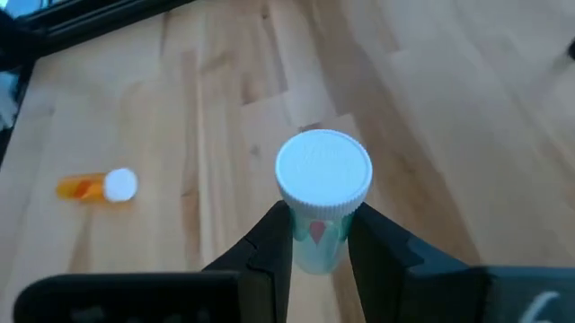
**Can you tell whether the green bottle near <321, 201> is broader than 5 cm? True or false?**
False

